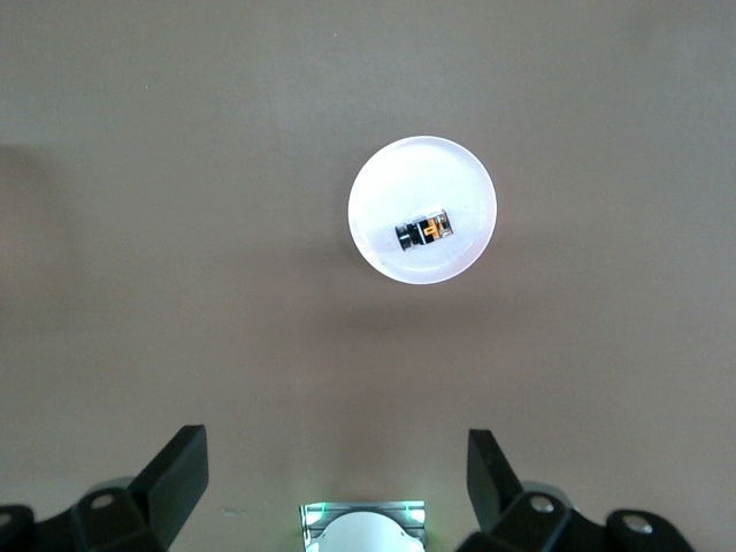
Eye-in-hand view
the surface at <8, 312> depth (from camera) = 0.627 meters
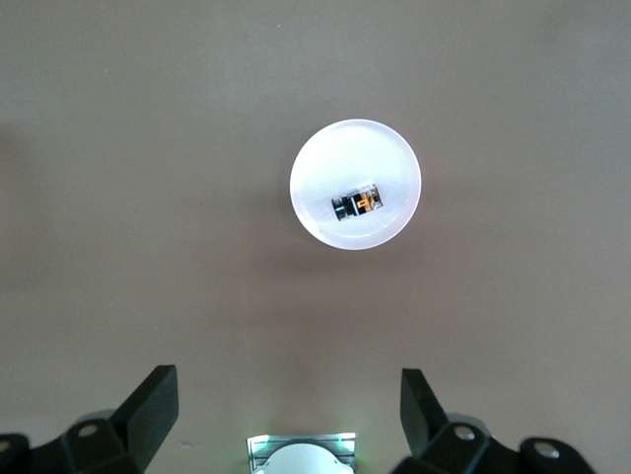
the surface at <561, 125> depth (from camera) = 0.533 meters
